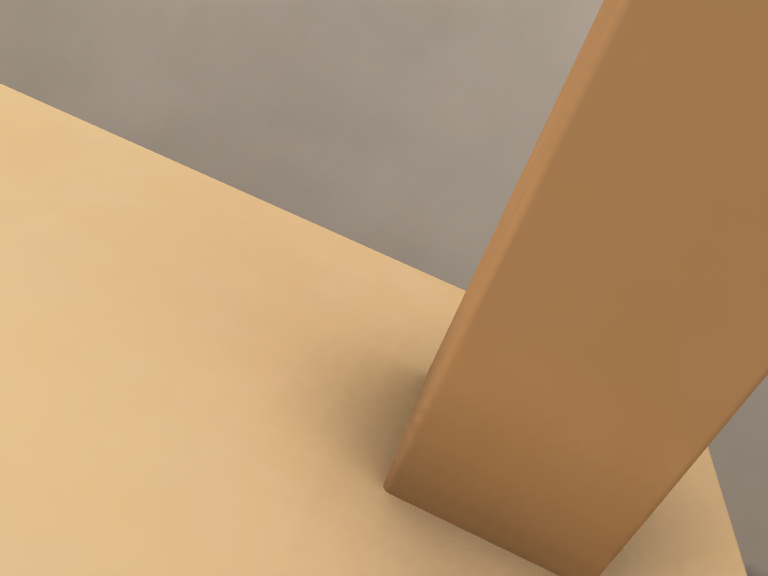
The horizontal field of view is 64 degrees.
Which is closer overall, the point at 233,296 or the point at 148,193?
the point at 233,296

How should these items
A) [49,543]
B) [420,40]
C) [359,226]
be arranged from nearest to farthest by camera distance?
[49,543], [420,40], [359,226]

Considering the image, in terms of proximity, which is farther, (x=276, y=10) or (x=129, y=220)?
(x=276, y=10)

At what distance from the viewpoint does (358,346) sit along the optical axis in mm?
197

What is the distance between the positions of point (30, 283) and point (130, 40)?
3.739 feet

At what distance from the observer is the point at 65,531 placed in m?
0.116

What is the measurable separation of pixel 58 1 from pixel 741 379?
1358mm

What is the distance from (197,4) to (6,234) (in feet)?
3.412

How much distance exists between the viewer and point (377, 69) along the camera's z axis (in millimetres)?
1042

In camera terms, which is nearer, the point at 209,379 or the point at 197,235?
the point at 209,379

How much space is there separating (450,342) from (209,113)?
1.134 meters

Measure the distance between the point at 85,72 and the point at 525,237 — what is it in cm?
130.9

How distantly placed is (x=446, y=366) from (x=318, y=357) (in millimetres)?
64

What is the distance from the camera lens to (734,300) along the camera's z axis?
4.27 inches

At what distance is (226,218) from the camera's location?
240 mm

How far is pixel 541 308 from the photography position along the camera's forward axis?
119 mm

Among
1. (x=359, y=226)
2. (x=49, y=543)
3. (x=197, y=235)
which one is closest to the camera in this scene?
(x=49, y=543)

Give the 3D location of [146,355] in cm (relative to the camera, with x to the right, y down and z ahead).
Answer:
(-6.3, 1.8, 16.2)

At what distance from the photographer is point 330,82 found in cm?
107.3

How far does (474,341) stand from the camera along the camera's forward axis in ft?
0.413

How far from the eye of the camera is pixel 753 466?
1.155 m

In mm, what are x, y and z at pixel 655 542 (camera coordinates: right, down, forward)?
(74, 69, 166)

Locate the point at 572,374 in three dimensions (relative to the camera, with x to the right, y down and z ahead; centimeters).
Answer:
(3.8, 1.7, 12.3)
